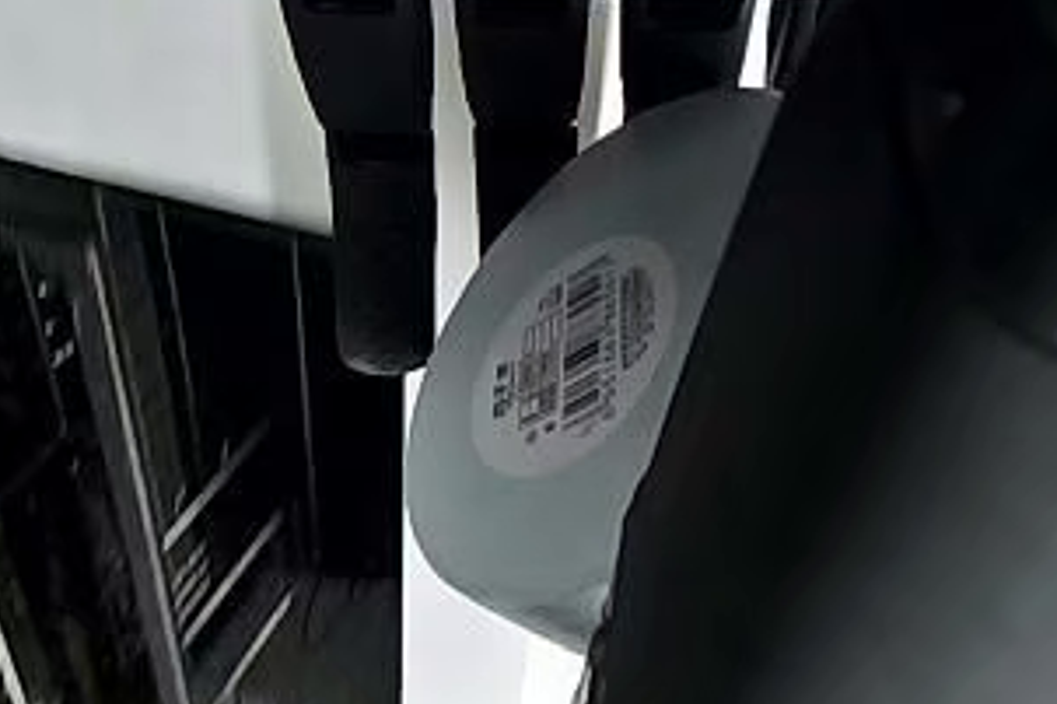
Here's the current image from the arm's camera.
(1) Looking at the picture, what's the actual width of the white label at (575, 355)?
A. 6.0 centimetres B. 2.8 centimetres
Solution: B
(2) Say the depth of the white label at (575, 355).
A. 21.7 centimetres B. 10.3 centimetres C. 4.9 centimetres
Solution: B
